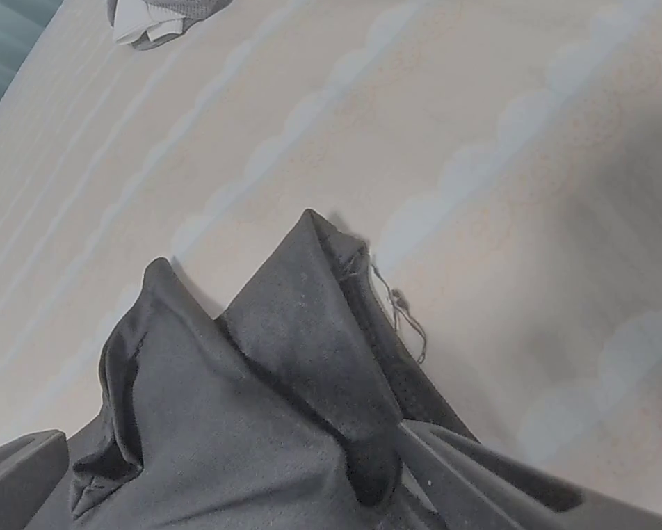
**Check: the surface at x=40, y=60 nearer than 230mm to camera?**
no

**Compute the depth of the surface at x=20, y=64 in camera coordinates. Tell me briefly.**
That's 925mm.

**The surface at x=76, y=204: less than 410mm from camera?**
yes

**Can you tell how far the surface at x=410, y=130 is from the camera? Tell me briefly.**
It's about 142mm away.

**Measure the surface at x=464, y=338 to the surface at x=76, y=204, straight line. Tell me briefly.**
Straight line: 303mm.

